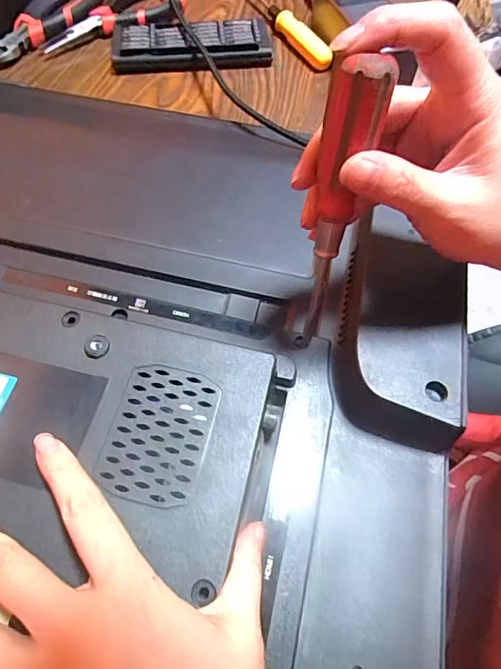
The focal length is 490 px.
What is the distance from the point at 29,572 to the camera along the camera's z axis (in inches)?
6.72

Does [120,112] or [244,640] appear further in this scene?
[120,112]

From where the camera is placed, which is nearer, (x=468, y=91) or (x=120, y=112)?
(x=468, y=91)

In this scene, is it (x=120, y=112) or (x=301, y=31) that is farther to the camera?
(x=301, y=31)

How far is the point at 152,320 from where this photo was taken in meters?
0.28

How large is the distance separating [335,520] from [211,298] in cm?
14.2

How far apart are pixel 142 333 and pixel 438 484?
16.2cm

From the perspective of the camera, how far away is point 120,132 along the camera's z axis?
387mm

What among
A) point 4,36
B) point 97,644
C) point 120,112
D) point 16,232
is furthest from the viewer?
point 4,36

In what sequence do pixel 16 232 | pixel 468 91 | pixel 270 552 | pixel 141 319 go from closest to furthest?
pixel 468 91, pixel 270 552, pixel 141 319, pixel 16 232

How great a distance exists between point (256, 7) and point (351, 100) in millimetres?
439

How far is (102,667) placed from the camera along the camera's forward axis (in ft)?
0.49

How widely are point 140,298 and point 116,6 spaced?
0.41 m

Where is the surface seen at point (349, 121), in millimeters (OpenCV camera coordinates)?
(37, -80, 184)

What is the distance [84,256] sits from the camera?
1.008 feet

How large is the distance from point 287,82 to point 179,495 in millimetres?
407

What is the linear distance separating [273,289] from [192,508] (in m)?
0.15

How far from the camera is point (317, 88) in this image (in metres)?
0.47

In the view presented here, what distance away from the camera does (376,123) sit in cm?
18.4

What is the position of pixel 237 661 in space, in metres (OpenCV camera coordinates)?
(-0.005, 0.107, 0.163)

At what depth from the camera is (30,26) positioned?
1.531 feet

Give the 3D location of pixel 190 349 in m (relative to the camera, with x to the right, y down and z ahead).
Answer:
(-0.030, 0.007, 0.241)

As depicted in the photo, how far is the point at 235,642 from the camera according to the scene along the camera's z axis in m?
0.17
